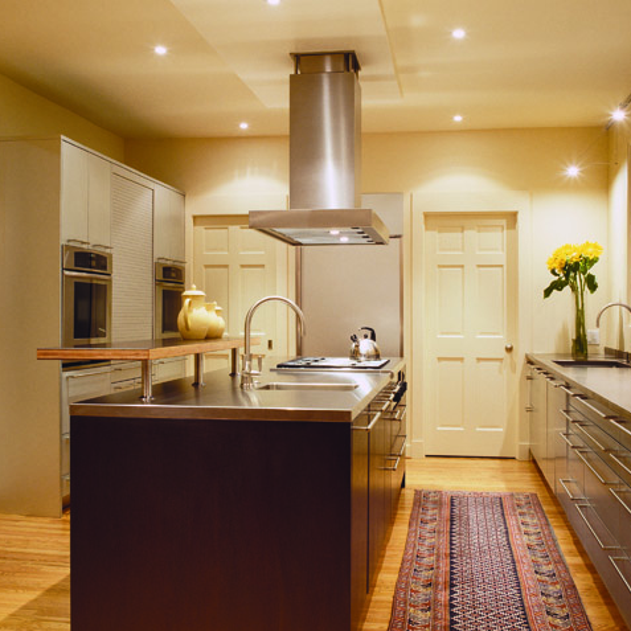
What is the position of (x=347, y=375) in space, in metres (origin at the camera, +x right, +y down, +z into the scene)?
(0.16, 0.31, 3.83)

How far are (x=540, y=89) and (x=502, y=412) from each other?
2.60 m

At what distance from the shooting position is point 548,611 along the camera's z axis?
2.95 meters

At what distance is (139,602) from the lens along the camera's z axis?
2375 mm

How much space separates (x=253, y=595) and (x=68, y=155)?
3.04 meters

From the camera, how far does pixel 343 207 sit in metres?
3.83

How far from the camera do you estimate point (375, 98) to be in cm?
463

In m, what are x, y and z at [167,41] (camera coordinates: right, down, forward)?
(-0.83, -1.54, 4.14)

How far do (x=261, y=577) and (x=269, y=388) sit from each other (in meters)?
1.06

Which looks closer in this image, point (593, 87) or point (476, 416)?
point (593, 87)

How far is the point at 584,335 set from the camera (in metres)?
5.40

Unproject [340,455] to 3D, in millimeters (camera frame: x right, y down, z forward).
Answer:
(77, 432, 2275)

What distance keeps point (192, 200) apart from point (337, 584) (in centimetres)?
466

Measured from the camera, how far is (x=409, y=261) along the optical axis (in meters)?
6.16

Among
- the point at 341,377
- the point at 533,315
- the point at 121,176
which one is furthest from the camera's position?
the point at 533,315

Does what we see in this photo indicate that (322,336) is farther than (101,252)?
Yes

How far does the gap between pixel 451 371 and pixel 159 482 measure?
4.17 metres

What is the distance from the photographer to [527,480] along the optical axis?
208 inches

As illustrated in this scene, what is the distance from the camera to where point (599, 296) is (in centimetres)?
594

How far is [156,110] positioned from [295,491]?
4.02 metres

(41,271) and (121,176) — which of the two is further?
(121,176)

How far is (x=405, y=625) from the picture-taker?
282 centimetres

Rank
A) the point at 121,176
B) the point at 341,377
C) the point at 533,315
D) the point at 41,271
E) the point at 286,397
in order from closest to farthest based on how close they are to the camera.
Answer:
1. the point at 286,397
2. the point at 341,377
3. the point at 41,271
4. the point at 121,176
5. the point at 533,315
